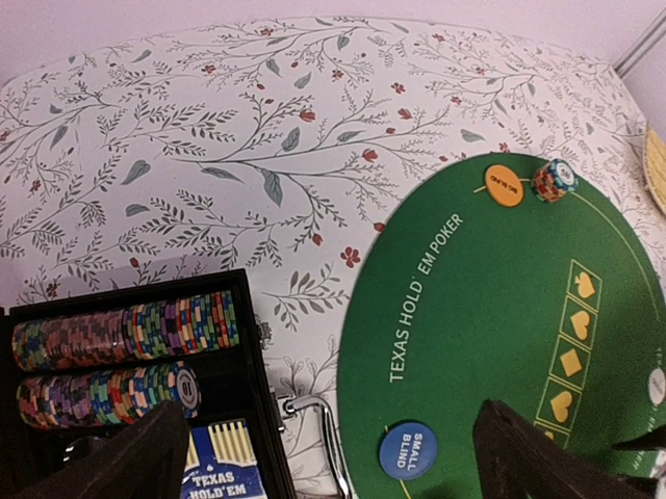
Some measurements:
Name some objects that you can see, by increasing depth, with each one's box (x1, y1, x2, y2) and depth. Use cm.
1. poker chip: [16, 362, 202, 429], 18.7 cm
2. poker chip: [10, 290, 239, 372], 21.4 cm
3. poker chip: [379, 422, 438, 481], 24.1 cm
4. green poker mat: [337, 154, 666, 499], 30.0 cm
5. poker chip: [531, 159, 579, 203], 31.5 cm
6. orange big blind button: [485, 164, 524, 207], 34.2 cm

